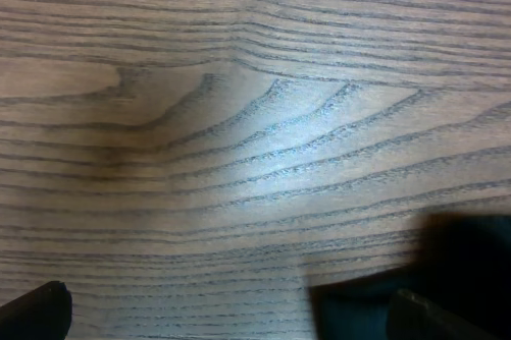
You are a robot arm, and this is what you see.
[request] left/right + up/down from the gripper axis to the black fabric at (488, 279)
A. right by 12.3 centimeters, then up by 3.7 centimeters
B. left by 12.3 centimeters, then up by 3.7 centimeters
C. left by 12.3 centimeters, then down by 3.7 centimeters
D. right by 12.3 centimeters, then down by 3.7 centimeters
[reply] D. right by 12.3 centimeters, then down by 3.7 centimeters
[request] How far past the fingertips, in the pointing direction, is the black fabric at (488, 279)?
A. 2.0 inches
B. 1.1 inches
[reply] A. 2.0 inches
